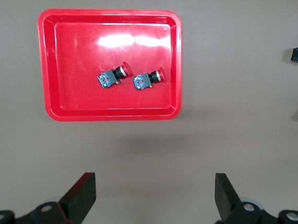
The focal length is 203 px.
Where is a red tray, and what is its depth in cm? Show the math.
Location: (78, 40)
Edges: (41, 65), (181, 65)
Apparent span = 181 - 41 = 140 px
Real span ≈ 33.4 cm
Distance = focal length * real span / apparent span = 203 * 33.4 / 140 = 48.4 cm
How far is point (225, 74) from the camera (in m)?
0.54
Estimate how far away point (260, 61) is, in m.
0.54
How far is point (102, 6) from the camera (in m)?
0.49
